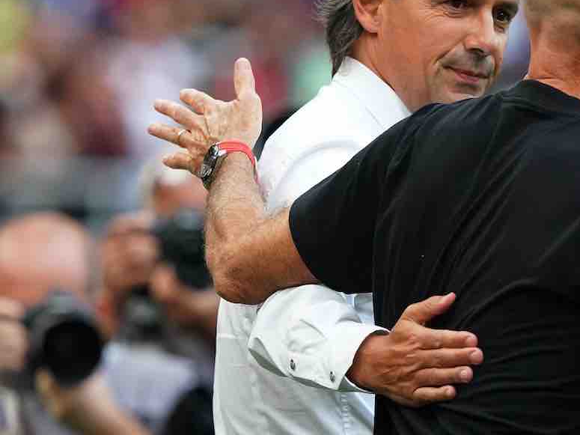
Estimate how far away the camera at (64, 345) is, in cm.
835.2
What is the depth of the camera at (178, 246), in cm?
894.5
